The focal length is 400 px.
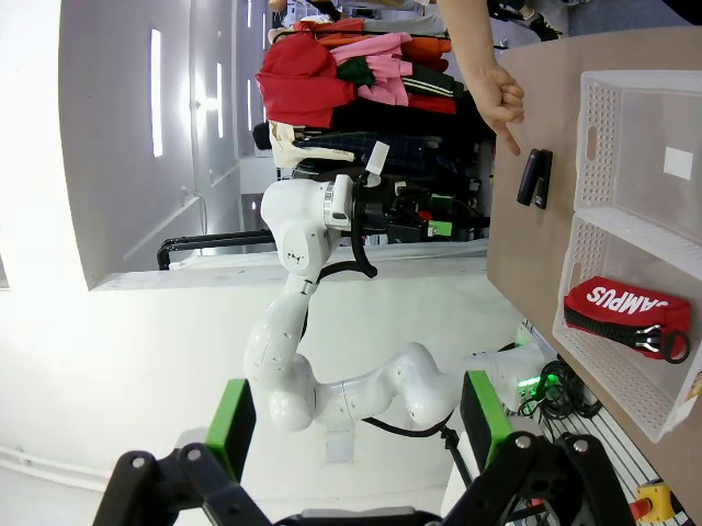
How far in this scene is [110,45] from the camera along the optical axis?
5.954ft

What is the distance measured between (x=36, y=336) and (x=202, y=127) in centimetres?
276.5

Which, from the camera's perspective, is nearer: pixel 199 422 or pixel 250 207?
pixel 199 422

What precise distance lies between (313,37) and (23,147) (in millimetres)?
1570

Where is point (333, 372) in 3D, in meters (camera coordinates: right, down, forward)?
(-0.099, 0.585, 2.180)

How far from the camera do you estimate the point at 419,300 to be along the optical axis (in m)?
2.077

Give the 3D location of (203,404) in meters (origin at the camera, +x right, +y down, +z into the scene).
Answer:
(-0.866, 0.802, 2.125)

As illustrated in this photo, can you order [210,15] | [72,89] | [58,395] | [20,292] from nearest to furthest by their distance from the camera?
[72,89] < [20,292] < [58,395] < [210,15]

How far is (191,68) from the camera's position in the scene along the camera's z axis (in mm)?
3346

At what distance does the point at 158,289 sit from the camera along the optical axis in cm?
185.9

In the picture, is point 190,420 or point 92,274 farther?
point 190,420

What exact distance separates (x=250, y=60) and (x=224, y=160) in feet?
5.761

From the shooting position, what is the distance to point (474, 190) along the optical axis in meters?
3.055

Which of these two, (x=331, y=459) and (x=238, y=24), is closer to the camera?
(x=331, y=459)

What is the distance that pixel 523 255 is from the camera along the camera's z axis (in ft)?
2.721

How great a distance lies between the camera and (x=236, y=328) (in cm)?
196.5

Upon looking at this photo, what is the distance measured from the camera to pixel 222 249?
333.3 centimetres

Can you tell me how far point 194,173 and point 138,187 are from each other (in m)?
1.279

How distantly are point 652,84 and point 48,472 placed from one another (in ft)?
12.992

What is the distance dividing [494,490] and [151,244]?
3022 mm

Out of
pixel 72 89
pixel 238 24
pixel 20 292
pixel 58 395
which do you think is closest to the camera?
pixel 72 89

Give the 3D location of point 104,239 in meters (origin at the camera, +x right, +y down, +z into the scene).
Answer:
(-1.440, -0.165, 2.013)

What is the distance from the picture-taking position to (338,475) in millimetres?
2489
